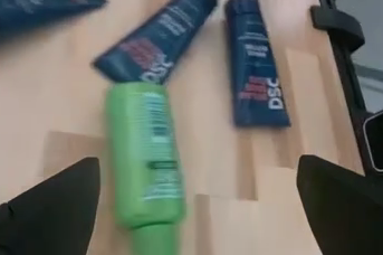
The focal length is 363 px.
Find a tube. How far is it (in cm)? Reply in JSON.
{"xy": [154, 35], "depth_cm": 24.8}
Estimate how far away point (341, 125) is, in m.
0.293
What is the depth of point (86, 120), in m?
0.218
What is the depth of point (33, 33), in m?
0.235
